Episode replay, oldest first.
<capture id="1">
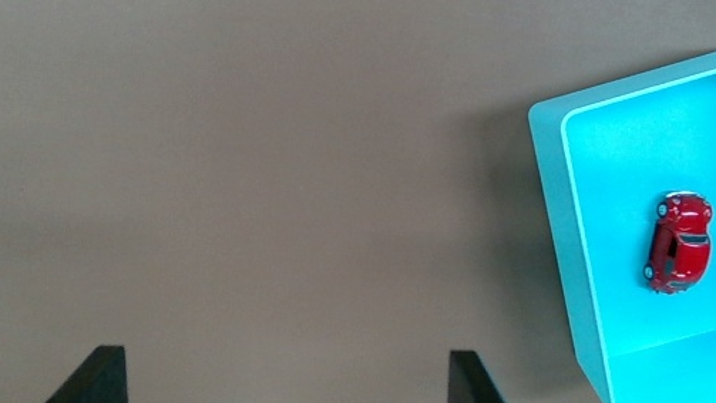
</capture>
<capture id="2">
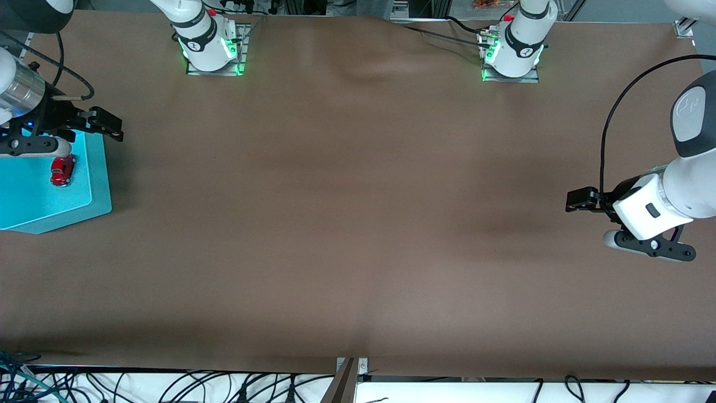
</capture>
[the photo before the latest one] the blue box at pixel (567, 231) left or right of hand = right
